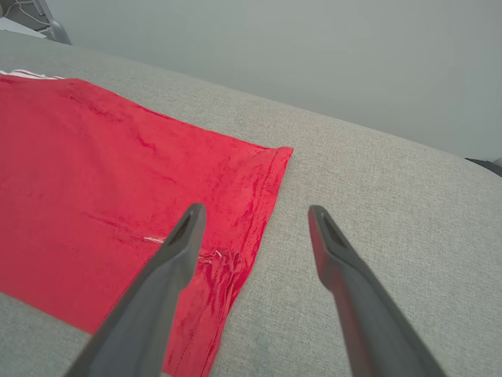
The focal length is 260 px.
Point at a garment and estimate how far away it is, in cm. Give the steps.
Location: (97, 168)
Endpoints: (53, 315), (125, 98)
Span in the image = √((125 − 53)² + (315 − 98)²) = 229 px
Real span ≈ 23.4 cm
Distance = focal length × real span ÷ span in the image = 260 × 23.4 ÷ 229 = 26.6 cm
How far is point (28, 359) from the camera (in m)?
0.19
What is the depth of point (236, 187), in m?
0.27
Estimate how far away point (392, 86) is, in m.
0.49
